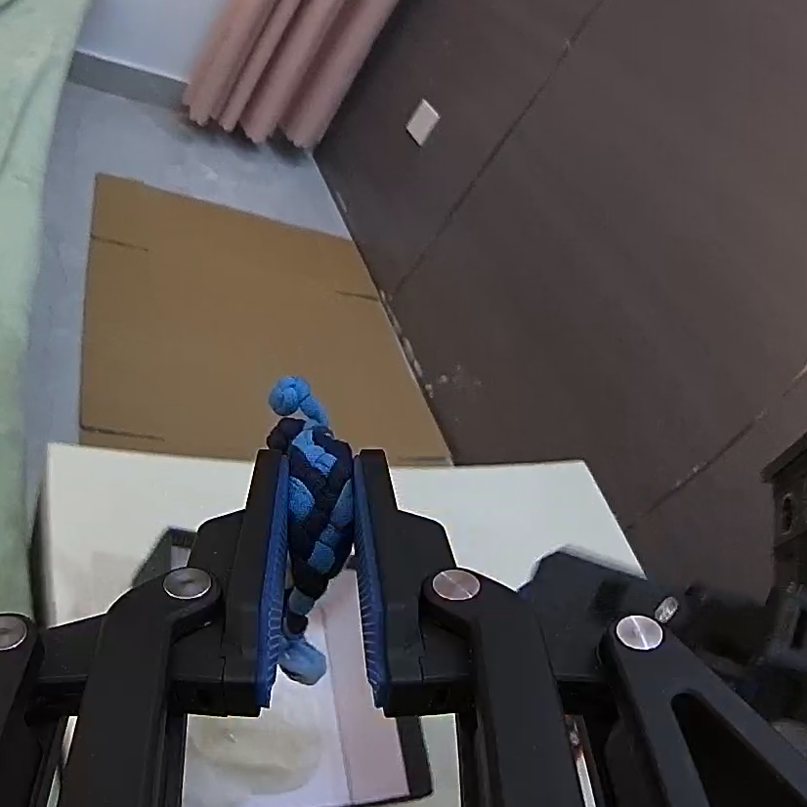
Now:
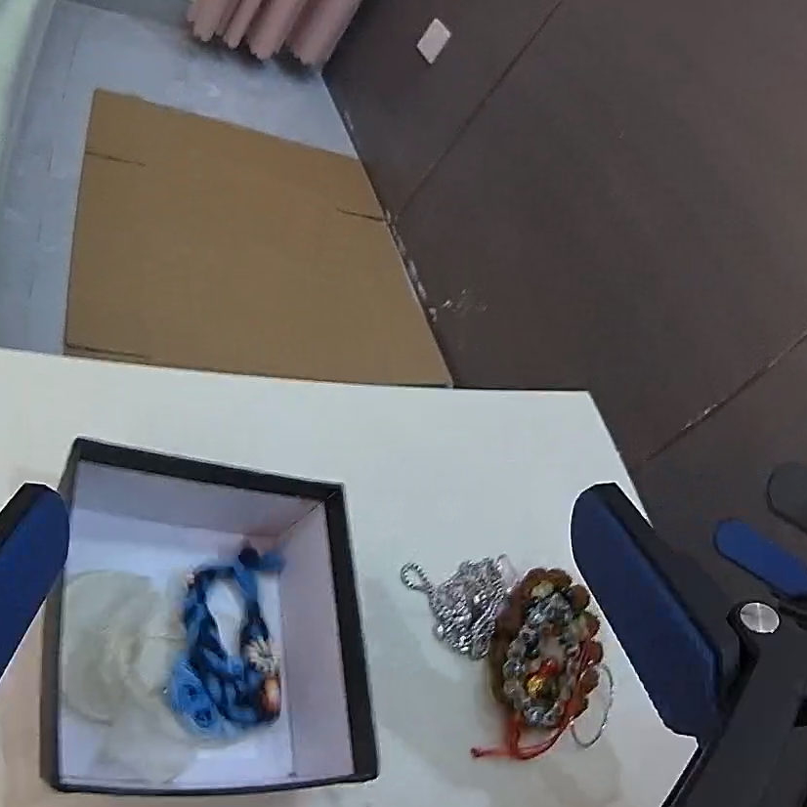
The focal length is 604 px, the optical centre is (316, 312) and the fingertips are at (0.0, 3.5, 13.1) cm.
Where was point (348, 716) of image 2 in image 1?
[400, 742]
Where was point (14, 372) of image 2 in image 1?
[85, 468]
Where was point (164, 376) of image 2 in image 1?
[214, 469]
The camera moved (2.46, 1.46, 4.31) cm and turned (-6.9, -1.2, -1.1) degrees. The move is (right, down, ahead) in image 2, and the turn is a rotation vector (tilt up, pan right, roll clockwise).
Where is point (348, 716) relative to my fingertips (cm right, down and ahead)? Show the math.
Same point in image 1: (400, 742)
Lens distortion: too large to triangulate
Estimated depth ~ 17.6 cm
Right of the camera ~ 1.1 cm
Down from the camera ~ 14.1 cm
From the fingertips = (right, down, depth) - fingertips = (1.1, 14.1, 17.6) - (0.0, 3.5, 13.1) = (1.1, 10.6, 4.5) cm
Between the fingers? no
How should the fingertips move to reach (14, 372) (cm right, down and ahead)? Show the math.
Same point in image 1: (85, 468)
Lens distortion: too large to triangulate
Estimated depth ~ 25.1 cm
Right of the camera ~ -13.8 cm
Down from the camera ~ 2.8 cm
From the fingertips = (right, down, depth) - fingertips = (-13.8, 2.8, 25.1) - (0.0, 3.5, 13.1) = (-13.8, -0.7, 12.0) cm
Between the fingers? no
